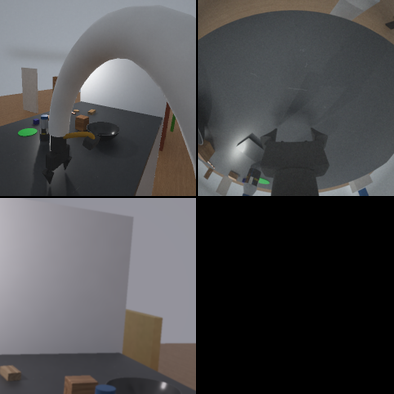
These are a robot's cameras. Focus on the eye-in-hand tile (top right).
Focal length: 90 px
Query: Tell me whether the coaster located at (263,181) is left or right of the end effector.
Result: left
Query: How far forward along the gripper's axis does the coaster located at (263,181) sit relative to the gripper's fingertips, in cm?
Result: about 1.2 cm
